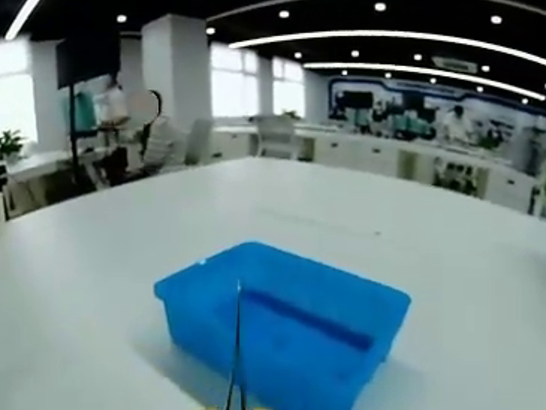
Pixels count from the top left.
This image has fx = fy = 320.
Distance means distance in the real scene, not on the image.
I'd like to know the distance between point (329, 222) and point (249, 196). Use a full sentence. The estimated distance from point (249, 196) to point (329, 222) is 20.6 centimeters.
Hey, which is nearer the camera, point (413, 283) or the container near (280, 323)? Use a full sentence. Comparing point (413, 283) with the container near (280, 323), the nearer to the camera is the container near (280, 323).
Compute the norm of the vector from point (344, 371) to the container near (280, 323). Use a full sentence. Between point (344, 371) and the container near (280, 323), the distance is 7.5 centimeters.
